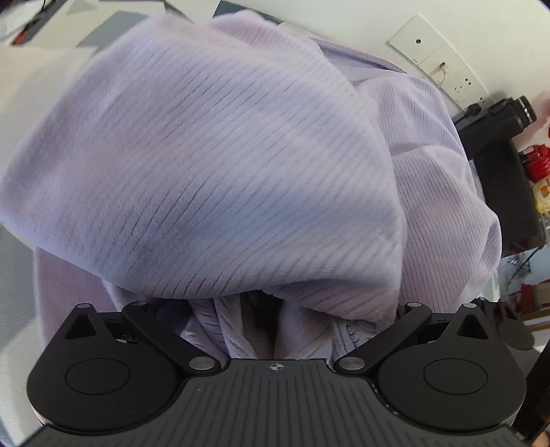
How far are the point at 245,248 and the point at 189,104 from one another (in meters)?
0.069

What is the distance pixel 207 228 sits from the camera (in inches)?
3.99

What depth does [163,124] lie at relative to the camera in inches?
4.00

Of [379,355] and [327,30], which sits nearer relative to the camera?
[379,355]

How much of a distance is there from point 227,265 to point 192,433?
0.231 ft

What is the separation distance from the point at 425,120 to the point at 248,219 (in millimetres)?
269

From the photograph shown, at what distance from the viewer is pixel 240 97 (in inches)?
4.14

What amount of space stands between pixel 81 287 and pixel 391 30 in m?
0.557

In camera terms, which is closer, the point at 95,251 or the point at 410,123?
the point at 95,251

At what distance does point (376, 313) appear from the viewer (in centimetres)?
9.8

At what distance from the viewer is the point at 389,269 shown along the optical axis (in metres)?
0.096

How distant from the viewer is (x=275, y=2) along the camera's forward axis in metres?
0.312

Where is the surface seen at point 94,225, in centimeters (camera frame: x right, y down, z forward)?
(-7.9, 0.0, 9.4)

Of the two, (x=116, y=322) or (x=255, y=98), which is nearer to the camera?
(x=116, y=322)

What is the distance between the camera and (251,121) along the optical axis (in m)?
0.105

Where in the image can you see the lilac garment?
(220, 165)

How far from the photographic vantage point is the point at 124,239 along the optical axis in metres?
0.097

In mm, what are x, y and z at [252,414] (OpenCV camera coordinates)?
(-4, 41, 44)
